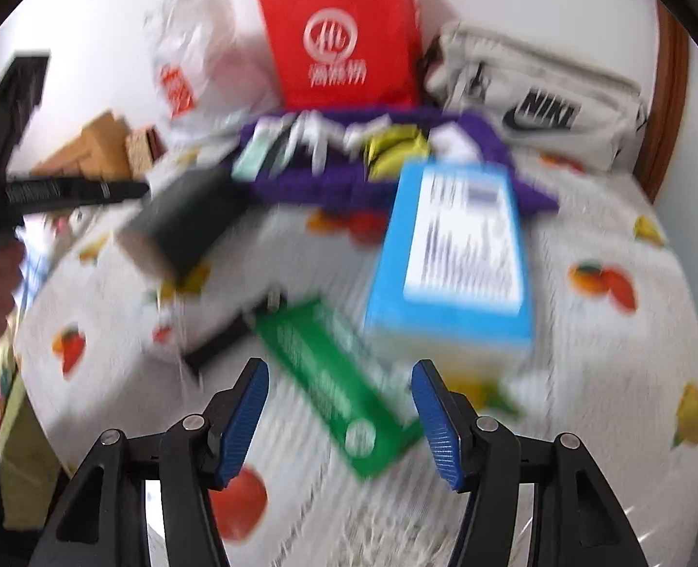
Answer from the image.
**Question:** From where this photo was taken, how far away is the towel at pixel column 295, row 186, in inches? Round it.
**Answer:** approximately 11 in

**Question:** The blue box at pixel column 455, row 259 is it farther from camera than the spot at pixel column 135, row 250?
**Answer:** no

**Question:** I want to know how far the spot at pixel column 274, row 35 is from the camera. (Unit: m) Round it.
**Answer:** approximately 0.35 m

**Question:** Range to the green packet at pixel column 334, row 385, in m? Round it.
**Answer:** approximately 0.17 m

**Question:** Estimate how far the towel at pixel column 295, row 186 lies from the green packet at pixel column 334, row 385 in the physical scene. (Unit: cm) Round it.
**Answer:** approximately 19 cm

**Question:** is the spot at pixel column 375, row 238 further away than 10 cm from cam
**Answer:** yes

